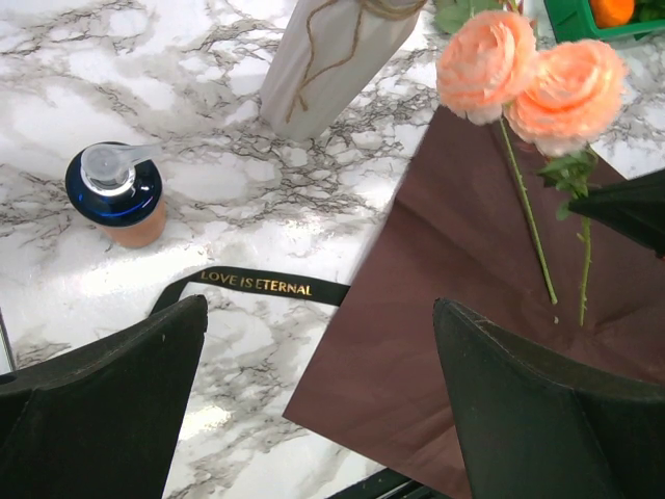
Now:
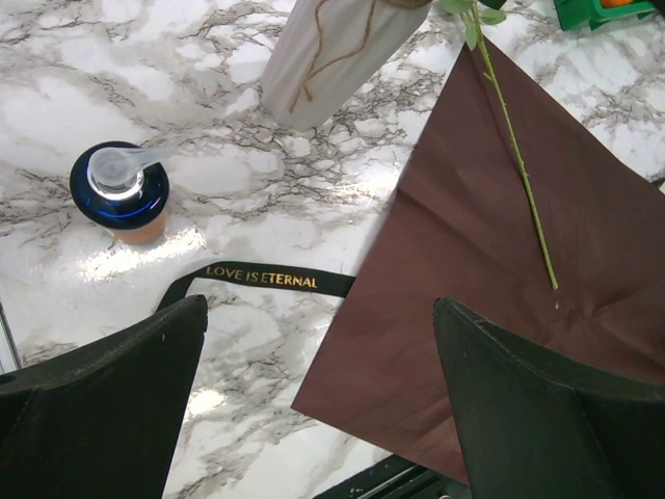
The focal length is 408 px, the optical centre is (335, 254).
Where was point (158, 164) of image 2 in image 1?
[149, 162]
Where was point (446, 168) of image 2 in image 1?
[442, 181]
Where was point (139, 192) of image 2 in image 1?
[132, 190]
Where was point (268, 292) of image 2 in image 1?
[262, 299]
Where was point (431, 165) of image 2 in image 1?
[428, 178]
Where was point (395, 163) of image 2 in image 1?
[391, 175]
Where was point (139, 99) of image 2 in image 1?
[142, 108]
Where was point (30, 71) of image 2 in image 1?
[39, 80]
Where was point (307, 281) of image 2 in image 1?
[301, 288]
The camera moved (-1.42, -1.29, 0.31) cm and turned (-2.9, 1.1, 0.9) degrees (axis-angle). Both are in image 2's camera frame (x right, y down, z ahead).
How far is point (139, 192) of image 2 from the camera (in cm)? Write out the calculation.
Match in image 1: (132, 190)
Lens distortion: small
Without the rotation = (132, 190) rotated by (2.9, -1.1, -0.9) degrees = (119, 171)
Disparity in y = 171 - 192 = -21 px
Pixels from centre = 171 - 254 = -83 px
Depth = (focal length * move down - pixels from centre * move ahead) / disparity = (408 * (-1.29) - (-83) * 0.31) / (-21) = (-526.32 - (-25.73)) / (-21) = -500.59 / (-21) = 23.8 cm
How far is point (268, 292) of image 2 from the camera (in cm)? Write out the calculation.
Match in image 1: (262, 299)
Lens distortion: small
Without the rotation = (262, 299) rotated by (2.9, -1.1, -0.9) degrees = (255, 280)
Disparity in x = 255 - 268 = -13 px
Pixels from centre = 255 - 335 = -80 px
Depth = (focal length * move right - pixels from centre * move ahead) / disparity = (408 * (-1.42) - (-80) * 0.31) / (-13) = (-579.36 - (-24.8)) / (-13) = -554.56 / (-13) = 42.7 cm
